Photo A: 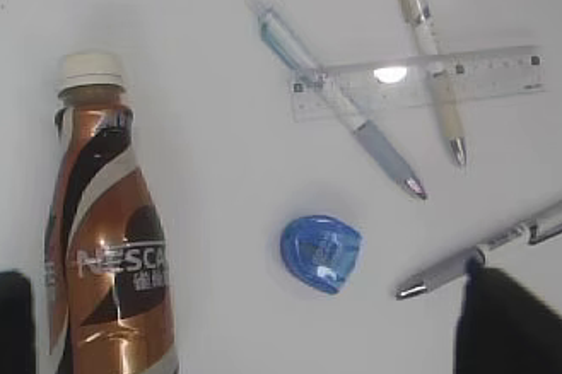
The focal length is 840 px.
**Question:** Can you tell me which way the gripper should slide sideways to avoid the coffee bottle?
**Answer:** right

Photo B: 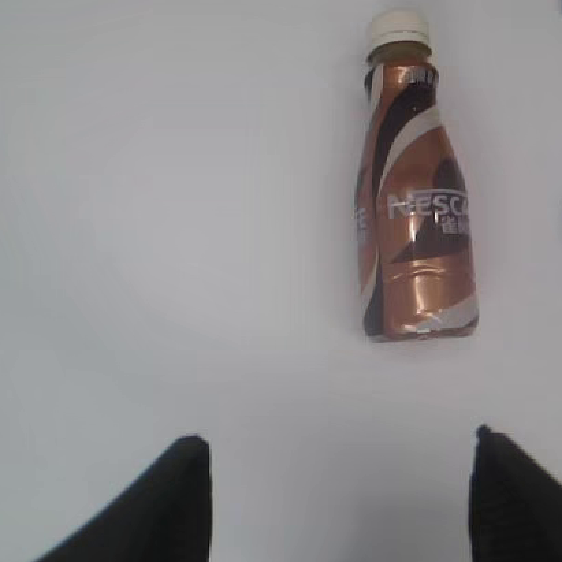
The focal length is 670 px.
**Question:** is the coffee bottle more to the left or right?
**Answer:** right

